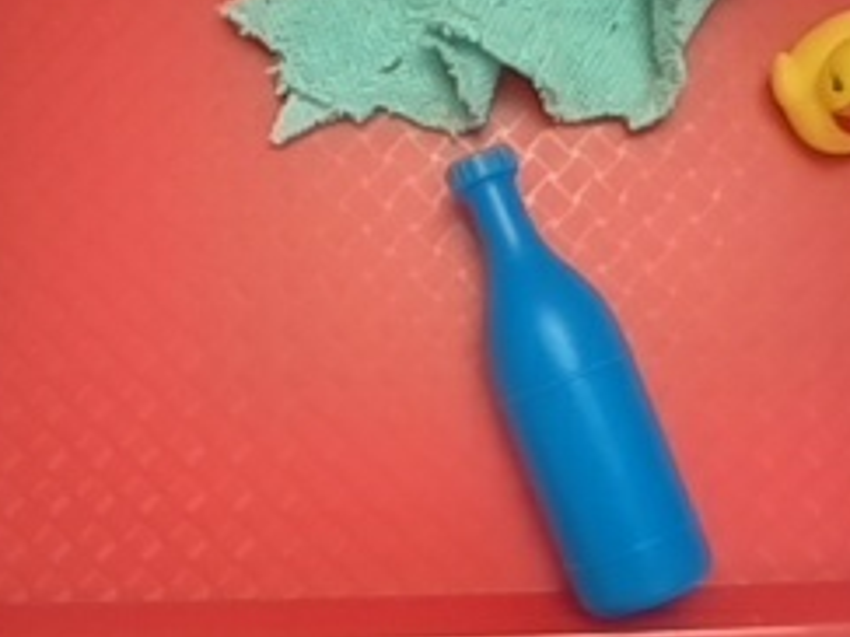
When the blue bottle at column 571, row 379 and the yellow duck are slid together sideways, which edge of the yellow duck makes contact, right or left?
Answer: left
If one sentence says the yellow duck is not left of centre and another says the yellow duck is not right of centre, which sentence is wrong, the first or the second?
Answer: the second
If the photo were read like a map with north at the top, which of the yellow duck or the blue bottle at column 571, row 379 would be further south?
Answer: the blue bottle
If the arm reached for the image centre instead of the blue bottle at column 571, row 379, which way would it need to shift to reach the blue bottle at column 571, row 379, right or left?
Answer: right
